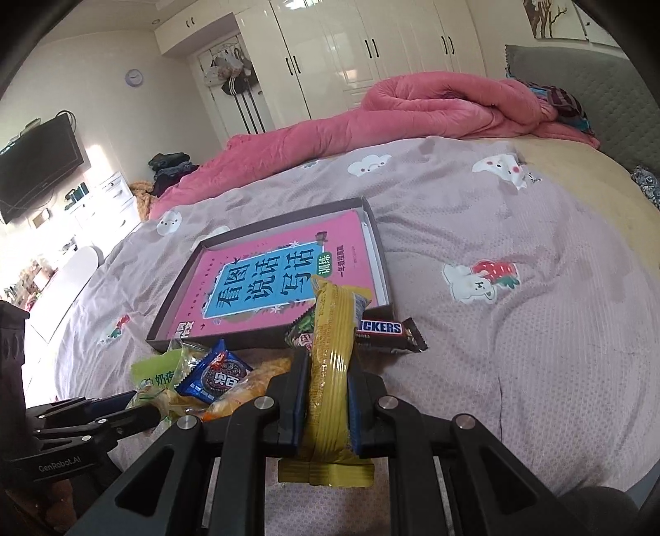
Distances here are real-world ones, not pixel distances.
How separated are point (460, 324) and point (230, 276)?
1.031 ft

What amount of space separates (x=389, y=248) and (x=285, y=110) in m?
2.641

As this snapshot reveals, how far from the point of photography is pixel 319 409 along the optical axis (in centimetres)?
8.7

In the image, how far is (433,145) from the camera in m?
0.482

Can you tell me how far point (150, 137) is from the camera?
1.691 metres

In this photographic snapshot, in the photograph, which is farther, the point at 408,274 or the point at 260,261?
the point at 260,261

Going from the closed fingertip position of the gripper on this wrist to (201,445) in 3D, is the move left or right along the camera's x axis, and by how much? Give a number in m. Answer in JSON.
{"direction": "left", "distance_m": 0.040}

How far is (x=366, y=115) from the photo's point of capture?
2.206ft

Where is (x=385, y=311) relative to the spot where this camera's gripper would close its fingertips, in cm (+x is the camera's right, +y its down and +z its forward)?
(4.8, -1.7, 8.4)

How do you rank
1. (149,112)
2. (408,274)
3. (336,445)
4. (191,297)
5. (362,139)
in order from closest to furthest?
(336,445) → (408,274) → (191,297) → (362,139) → (149,112)

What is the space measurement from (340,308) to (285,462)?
0.075m

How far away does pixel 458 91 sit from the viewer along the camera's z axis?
2.026ft

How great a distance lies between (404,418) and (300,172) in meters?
0.604

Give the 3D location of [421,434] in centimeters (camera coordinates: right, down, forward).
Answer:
(2.7, 4.2, 6.1)

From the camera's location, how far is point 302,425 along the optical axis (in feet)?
0.242

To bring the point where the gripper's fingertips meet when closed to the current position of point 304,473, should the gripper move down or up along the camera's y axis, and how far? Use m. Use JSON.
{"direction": "down", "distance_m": 0.034}

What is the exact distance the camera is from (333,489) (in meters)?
0.136

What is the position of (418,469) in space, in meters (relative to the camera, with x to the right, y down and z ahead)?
(0.023, 0.045, 0.048)

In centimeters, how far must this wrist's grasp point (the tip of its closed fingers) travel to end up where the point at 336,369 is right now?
3.3

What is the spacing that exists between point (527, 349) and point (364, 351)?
5.75 inches

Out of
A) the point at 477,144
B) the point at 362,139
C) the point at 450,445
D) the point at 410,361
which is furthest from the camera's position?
the point at 362,139

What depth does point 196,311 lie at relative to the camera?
1.065 ft

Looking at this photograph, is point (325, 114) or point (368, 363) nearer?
point (368, 363)

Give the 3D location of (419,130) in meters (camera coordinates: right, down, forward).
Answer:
(0.285, -0.489, 0.634)

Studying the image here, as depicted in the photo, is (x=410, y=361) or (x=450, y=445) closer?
(x=450, y=445)

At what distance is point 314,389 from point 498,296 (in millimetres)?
207

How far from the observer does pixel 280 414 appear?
75 millimetres
